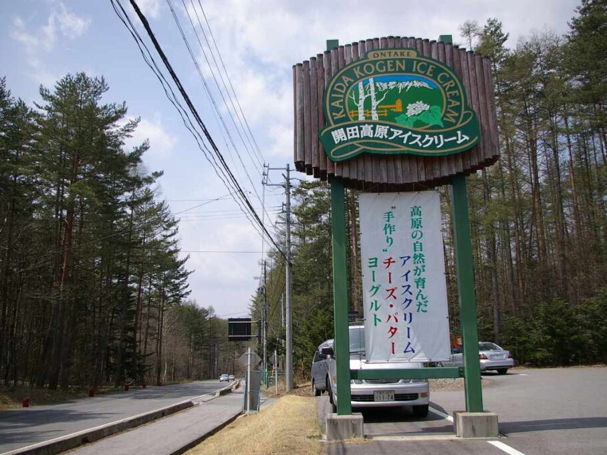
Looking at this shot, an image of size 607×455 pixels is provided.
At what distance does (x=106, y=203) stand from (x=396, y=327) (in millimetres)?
26157

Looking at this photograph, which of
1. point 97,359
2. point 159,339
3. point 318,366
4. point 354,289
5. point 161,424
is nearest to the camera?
point 161,424

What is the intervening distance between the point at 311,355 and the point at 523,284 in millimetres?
15579

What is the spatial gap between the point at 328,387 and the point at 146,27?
877 cm

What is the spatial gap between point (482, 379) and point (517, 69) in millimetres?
19447

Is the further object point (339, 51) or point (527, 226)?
point (527, 226)

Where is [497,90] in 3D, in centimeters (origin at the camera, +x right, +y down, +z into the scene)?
(1149, -811, 2887)

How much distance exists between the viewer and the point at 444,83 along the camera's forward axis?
28.1ft

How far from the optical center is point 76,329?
3777cm

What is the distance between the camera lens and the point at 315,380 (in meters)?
16.7

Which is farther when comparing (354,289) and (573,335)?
(354,289)

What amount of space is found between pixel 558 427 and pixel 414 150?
493 cm

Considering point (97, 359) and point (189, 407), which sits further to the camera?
point (97, 359)

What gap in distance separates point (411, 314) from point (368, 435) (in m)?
2.03

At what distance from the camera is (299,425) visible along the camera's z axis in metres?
9.04

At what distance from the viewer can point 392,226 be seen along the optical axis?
840cm

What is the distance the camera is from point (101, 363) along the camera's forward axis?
42.9 meters

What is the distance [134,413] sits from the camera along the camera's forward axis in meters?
16.4

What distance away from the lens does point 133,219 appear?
40770 mm

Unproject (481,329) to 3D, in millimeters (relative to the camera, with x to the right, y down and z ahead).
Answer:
(10493, 5984, 28735)

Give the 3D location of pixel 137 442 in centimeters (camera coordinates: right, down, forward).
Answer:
(-336, 435, 988)

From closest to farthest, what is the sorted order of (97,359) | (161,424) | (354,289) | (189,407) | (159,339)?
(161,424) < (189,407) < (354,289) < (97,359) < (159,339)

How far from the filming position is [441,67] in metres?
8.61
